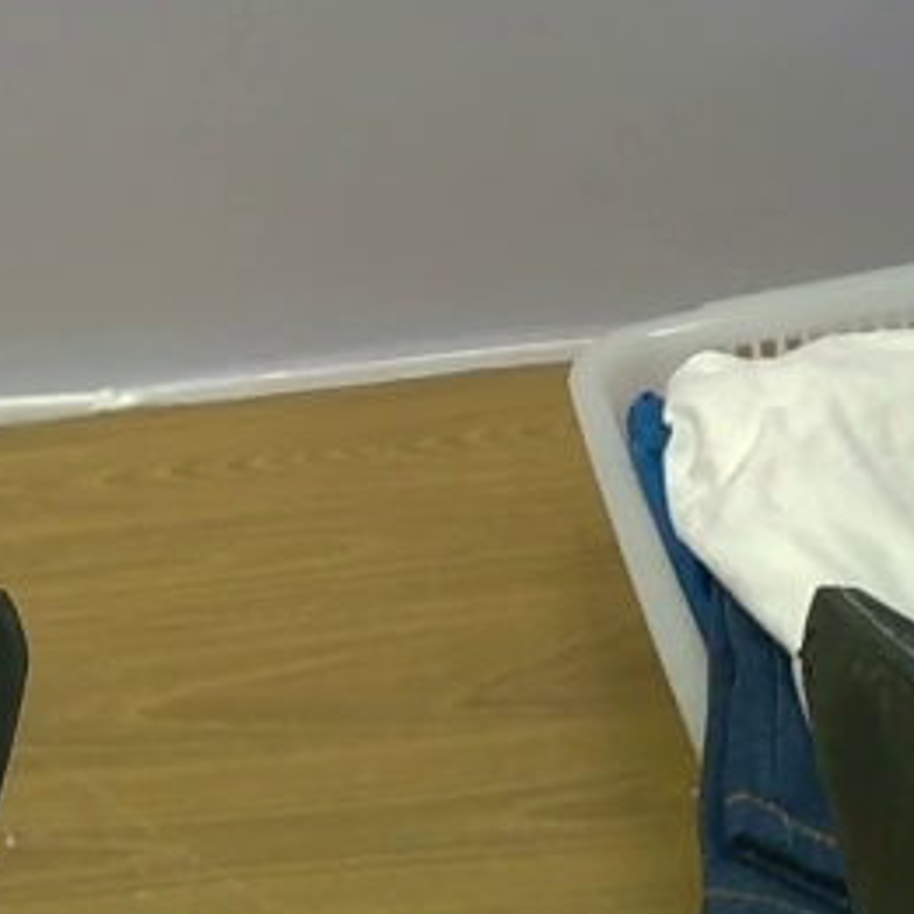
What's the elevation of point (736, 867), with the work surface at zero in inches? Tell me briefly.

Measured up from the work surface, point (736, 867) is at 4.8 inches.

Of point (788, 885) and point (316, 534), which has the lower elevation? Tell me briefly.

Of point (788, 885) and point (316, 534), point (316, 534) is lower.

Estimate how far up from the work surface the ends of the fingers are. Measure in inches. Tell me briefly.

The fingertips are 11.7 inches off the work surface.

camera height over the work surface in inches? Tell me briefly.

The lens's height over the work surface is 15.7 inches.

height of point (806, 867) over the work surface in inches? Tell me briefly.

Point (806, 867) is 4.7 inches above the work surface.

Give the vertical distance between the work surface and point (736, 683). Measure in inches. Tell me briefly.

Measured up from the work surface, point (736, 683) is at 4.9 inches.

